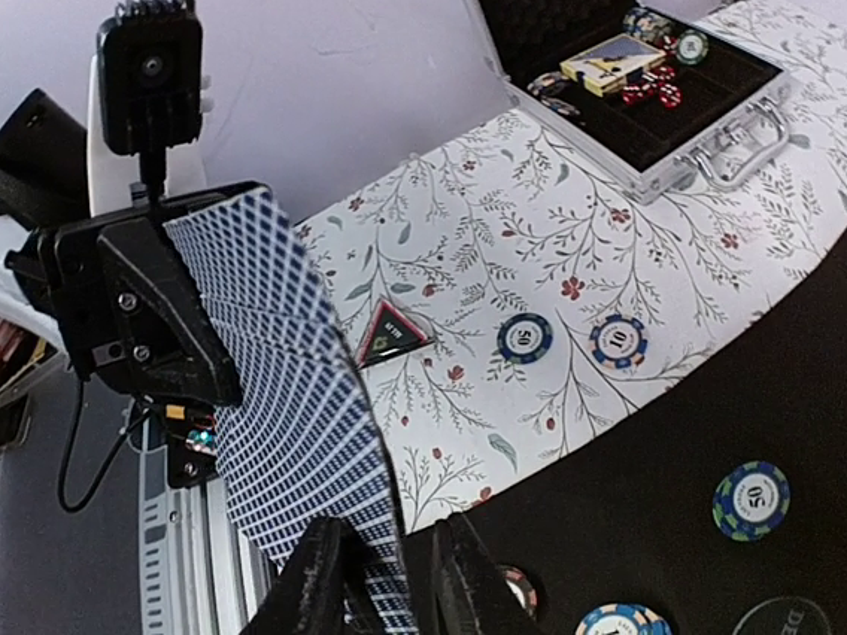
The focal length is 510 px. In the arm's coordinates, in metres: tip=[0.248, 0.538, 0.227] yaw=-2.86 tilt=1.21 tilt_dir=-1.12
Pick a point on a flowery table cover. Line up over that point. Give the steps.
Flowery table cover: pixel (495, 225)
Going straight down, the gripper lands at: (388, 534)
Error right in the image ≈ 0.012 m
Error up in the image ≈ 0.285 m
Image right, in the arm's axes = (cos(yaw), sin(yaw)) = (cos(-2.86), sin(-2.86)) = (-0.961, -0.278)
Image up, in the arm's axes = (-sin(yaw), cos(yaw)) = (0.278, -0.961)
Move = error right × image right + error up × image up = 0.012 × (-0.961, -0.278) + 0.285 × (0.278, -0.961) = (0.068, -0.277) m
Target = tip + move = (0.248, 0.538) + (0.068, -0.277) = (0.316, 0.261) m
Distance to move = √(0.068² + (-0.277)²) = 0.285 m
Lined up before moving (within 0.02 m)? 0.285 ≥ 0.02, so no
